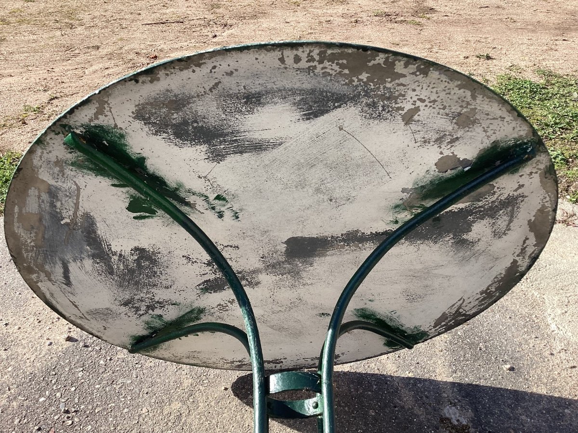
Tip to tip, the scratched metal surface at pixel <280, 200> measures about 0.88 metres.
